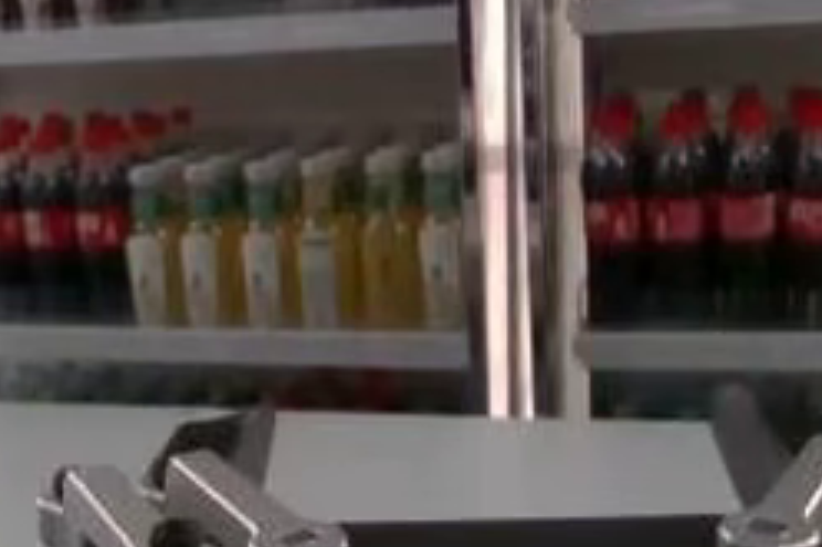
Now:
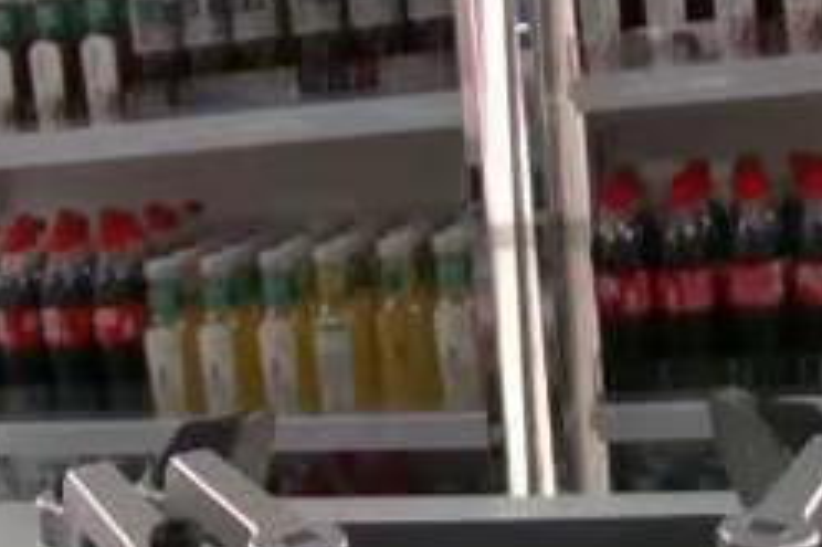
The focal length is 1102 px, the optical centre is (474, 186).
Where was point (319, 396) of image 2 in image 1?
[301, 311]
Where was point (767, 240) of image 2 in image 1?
[761, 173]
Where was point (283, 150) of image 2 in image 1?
[274, 62]
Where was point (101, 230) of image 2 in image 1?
[85, 134]
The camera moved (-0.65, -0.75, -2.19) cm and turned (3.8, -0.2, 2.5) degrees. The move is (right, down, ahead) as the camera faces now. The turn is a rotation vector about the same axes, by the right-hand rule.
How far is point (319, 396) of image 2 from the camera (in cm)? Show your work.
In image 1: (301, 311)
Lens distortion: small
Corrected for the turn = (301, 311) rotated by (-3.8, 0.2, -2.5) degrees = (310, 393)
Disparity in x = 310 − 319 = -9 px, too small to triangulate
Depth ≈ 127.6 cm
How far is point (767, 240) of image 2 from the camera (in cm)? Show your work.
In image 1: (761, 173)
Lens distortion: small
Corrected for the turn = (761, 173) rotated by (-3.8, 0.2, -2.5) degrees = (766, 234)
Disparity in y = 234 − 240 = -6 px, too small to triangulate
Depth ≈ 115.2 cm
